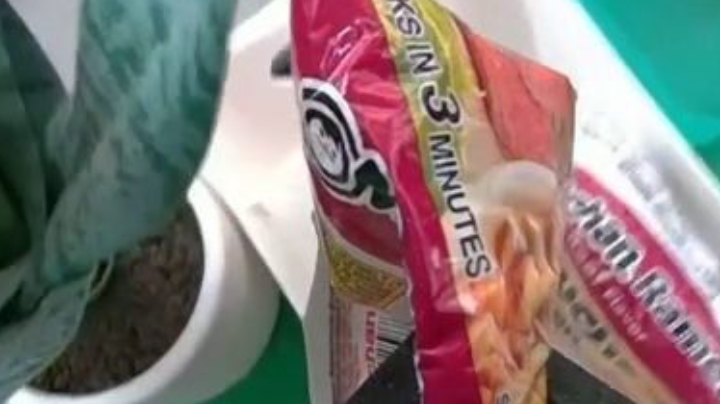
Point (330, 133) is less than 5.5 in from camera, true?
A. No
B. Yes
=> B
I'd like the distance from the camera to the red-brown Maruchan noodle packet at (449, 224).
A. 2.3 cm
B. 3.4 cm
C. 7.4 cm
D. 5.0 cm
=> C
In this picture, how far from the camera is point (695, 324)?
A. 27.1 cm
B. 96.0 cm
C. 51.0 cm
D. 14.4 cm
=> D
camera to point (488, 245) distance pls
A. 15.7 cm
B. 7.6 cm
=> B
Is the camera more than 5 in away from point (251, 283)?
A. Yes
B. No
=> A
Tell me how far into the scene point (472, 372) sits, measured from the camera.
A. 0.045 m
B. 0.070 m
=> B
